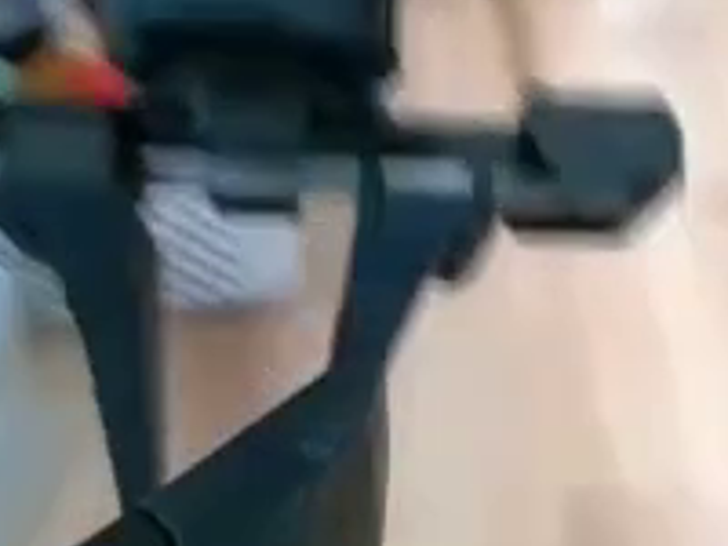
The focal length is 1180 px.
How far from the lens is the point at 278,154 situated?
0.830 feet

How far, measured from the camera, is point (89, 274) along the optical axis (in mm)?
242

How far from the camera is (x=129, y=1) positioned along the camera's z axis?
0.217 m

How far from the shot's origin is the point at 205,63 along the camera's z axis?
0.782ft

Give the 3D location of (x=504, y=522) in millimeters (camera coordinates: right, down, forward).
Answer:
(48, 84, 401)

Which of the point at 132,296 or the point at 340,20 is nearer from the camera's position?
the point at 340,20

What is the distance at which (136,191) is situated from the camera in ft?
0.811

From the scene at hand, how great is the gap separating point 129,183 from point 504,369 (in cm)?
23.0

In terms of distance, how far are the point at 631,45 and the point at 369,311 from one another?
36.5cm

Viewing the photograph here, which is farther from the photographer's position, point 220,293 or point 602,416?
point 220,293

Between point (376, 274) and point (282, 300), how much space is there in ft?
0.798

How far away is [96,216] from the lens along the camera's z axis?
24.0 centimetres

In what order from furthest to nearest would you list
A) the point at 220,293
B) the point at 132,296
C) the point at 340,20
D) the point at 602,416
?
the point at 220,293, the point at 602,416, the point at 132,296, the point at 340,20

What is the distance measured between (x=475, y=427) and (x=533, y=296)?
0.216ft

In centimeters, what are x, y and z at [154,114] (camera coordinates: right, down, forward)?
(-4.3, -3.3, 25.1)

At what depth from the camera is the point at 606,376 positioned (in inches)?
17.11

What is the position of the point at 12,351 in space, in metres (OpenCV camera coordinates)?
(-0.115, 0.025, 0.405)

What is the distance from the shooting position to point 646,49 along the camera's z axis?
1.847ft

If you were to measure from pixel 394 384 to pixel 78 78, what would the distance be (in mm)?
171

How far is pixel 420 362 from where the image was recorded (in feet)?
1.485

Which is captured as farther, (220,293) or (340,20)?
(220,293)

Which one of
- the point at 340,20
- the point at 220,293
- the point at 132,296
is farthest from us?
the point at 220,293
